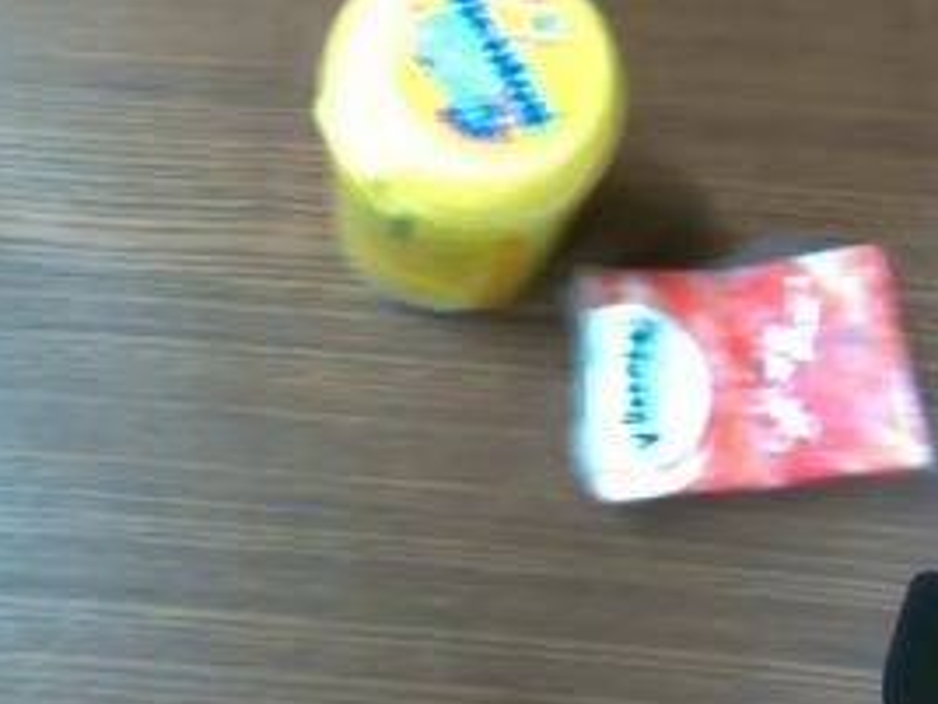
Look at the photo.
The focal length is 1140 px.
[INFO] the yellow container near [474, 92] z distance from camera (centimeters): 21
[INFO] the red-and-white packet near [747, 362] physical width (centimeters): 5
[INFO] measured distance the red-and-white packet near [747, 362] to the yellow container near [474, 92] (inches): 4
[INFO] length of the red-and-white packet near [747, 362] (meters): 0.07
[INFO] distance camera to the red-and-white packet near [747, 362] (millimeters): 253
